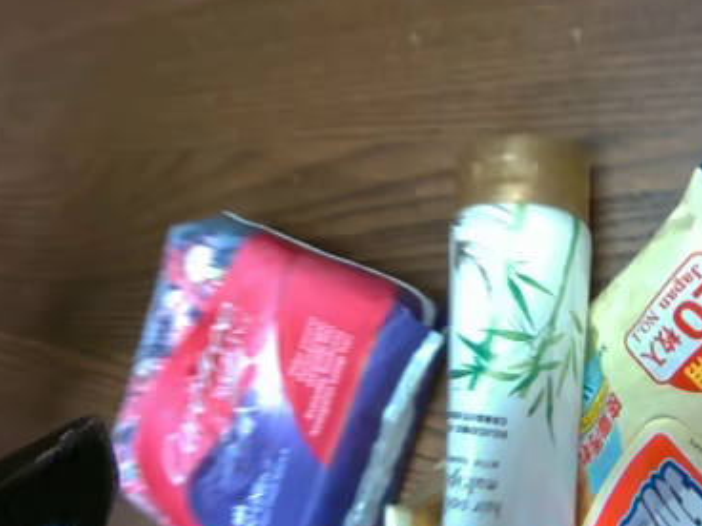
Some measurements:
Query: How far is the gold cap located at 519,168 from the fingertips, broken down into sideways, up-down and forward-back?
Result: Right by 3.5 cm, up by 0.3 cm and forward by 12.1 cm.
